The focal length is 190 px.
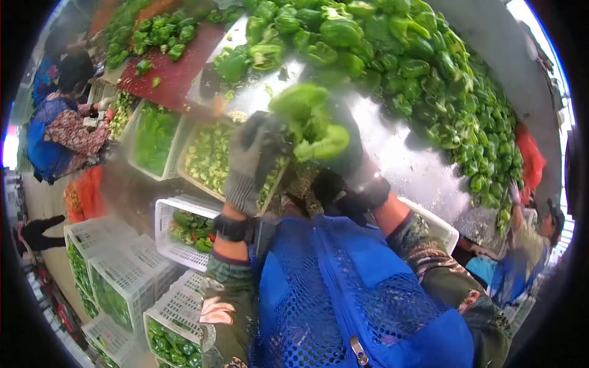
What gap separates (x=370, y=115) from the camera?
0.638 meters

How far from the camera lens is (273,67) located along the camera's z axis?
60.8cm

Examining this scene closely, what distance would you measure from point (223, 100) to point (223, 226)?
50.2 cm

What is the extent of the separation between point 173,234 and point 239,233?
1023 millimetres

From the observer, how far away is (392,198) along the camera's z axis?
10.57 inches

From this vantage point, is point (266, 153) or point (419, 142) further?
point (419, 142)

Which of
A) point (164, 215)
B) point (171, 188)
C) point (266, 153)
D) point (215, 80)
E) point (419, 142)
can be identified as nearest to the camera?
point (266, 153)

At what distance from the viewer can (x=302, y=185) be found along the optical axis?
1152 millimetres

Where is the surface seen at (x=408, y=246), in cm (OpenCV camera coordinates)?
(18.7, 11.9, 24.5)

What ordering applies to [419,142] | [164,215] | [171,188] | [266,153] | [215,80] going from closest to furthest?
1. [266,153]
2. [215,80]
3. [419,142]
4. [164,215]
5. [171,188]

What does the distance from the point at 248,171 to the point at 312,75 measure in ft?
1.766

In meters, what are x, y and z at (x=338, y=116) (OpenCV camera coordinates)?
(0.065, -0.079, 0.253)

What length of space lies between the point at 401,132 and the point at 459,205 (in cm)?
52.3

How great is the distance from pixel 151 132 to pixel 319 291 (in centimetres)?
108.4

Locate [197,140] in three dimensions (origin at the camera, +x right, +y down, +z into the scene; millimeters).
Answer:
(-499, -166, 891)

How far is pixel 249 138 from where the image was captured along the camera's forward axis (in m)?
0.231

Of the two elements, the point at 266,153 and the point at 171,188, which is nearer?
the point at 266,153

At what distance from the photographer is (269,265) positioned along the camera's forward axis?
229 mm

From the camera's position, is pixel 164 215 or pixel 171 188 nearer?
pixel 164 215

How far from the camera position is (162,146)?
84.1cm

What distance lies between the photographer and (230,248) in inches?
10.15

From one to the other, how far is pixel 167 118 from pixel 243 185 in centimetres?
91.0

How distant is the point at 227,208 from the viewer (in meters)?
0.255
